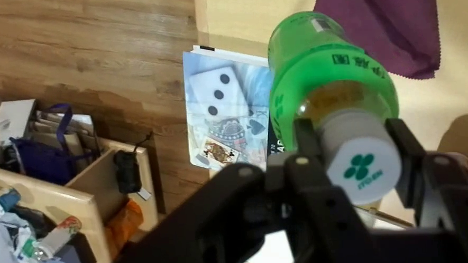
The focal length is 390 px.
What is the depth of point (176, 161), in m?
1.904
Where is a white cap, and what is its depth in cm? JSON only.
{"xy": [362, 159], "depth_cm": 14.4}
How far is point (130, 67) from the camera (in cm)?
171.5
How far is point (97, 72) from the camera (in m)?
1.787
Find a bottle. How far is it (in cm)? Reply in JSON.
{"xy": [332, 84], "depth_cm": 17.8}
